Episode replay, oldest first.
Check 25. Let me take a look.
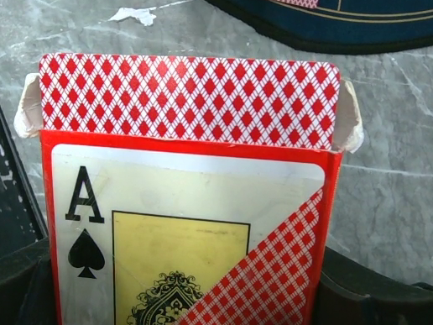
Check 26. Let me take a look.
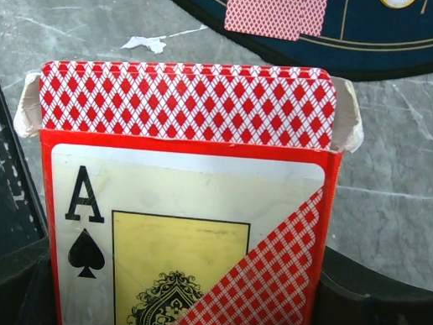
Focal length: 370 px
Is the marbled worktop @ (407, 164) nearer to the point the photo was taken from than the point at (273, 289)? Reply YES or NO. NO
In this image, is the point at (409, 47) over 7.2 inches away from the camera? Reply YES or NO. YES
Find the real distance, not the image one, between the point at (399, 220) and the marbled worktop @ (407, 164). ~2 inches
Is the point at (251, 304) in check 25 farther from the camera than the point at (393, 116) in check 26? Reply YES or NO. NO
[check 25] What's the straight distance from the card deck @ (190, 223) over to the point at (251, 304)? ~1 inch
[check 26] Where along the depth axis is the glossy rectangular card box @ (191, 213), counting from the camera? ~3 inches
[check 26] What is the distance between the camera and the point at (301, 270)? ~3 inches
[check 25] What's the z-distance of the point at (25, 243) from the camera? ~12 inches
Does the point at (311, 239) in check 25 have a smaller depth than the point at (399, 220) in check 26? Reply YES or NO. YES
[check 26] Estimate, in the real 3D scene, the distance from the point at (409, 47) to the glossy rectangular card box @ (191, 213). ~13 inches
